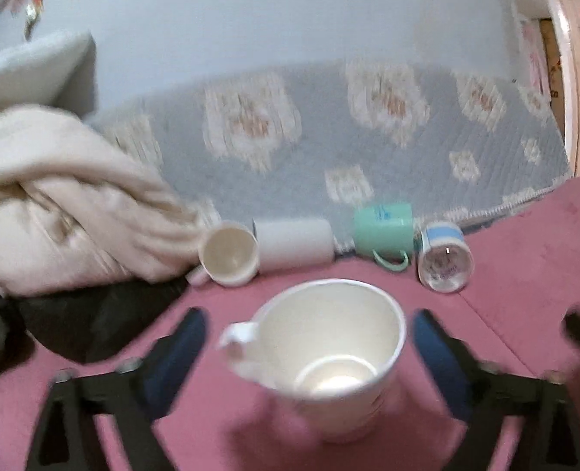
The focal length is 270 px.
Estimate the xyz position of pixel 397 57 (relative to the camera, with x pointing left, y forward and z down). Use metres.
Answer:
(-0.264, 0.526, -0.457)

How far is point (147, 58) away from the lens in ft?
1.56

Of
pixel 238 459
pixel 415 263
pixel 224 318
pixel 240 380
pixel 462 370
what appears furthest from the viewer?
pixel 415 263

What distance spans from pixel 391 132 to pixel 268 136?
0.25m

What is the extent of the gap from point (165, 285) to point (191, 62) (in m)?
0.50

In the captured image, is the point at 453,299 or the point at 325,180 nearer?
the point at 453,299

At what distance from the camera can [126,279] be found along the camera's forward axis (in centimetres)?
29.1

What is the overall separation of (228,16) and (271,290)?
617 mm

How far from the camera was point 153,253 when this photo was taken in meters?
0.31

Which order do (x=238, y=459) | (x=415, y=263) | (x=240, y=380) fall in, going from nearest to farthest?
(x=238, y=459) → (x=240, y=380) → (x=415, y=263)

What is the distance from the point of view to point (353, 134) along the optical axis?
492 mm

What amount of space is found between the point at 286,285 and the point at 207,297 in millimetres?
110

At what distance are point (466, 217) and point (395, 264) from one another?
0.787ft

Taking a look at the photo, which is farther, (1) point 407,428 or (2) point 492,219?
(2) point 492,219

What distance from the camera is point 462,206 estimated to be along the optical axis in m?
0.48

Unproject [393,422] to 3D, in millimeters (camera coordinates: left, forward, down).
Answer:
(-78, 159, 147)

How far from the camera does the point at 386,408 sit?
17.3 centimetres

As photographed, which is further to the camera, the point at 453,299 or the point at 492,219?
the point at 492,219

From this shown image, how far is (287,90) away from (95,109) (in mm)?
513

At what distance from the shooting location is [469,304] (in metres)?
0.29

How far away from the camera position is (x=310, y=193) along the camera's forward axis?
0.50 metres

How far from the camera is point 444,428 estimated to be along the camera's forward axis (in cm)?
14.1

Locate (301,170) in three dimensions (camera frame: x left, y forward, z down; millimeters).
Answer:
(-21, 500, -125)
